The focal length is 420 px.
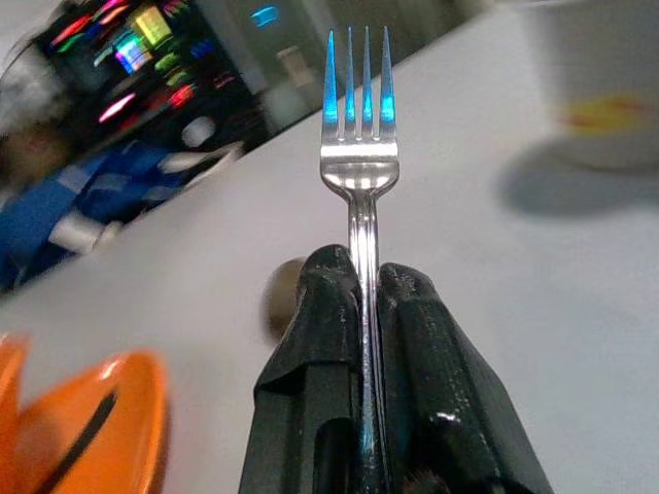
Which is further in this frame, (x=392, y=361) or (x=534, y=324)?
(x=534, y=324)

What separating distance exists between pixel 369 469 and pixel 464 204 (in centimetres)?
17.8

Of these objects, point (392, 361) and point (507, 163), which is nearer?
point (392, 361)

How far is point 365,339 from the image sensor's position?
0.08m

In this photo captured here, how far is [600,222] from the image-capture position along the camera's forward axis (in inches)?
6.37

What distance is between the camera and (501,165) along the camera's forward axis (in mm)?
237

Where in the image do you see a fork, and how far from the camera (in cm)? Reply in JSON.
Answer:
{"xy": [357, 153], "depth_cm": 13.1}

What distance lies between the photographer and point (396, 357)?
0.219 ft

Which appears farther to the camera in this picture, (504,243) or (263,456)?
(504,243)

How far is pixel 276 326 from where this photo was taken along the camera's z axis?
0.710 ft

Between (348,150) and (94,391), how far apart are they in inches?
8.76

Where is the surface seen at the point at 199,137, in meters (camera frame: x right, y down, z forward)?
(-0.296, -0.240, 0.920)

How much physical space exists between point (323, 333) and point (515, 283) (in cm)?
11.6

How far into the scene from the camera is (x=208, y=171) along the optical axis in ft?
2.50

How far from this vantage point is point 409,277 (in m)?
0.08

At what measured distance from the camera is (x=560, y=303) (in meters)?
0.14

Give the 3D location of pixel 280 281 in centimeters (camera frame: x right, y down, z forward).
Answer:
(-3.0, 2.0, 23.6)

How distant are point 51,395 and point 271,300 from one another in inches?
6.07
